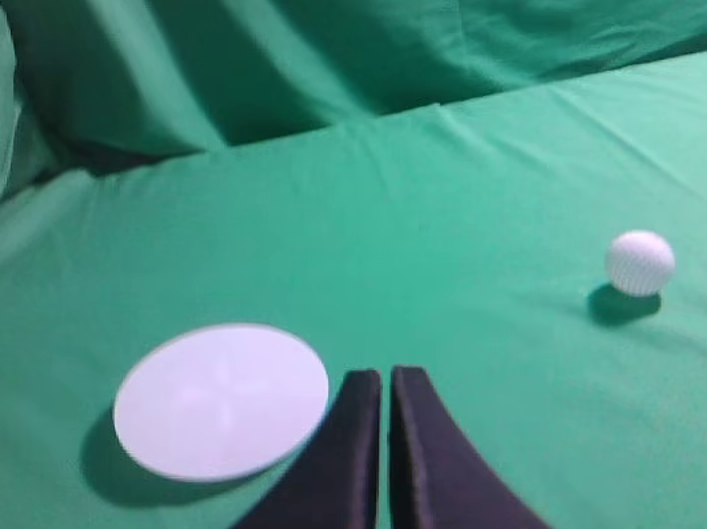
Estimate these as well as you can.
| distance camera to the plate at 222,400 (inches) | 15 |
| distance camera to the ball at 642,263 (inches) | 15 |
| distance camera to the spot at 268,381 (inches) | 15 |
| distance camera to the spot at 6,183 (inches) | 25 |
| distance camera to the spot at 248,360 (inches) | 16 |
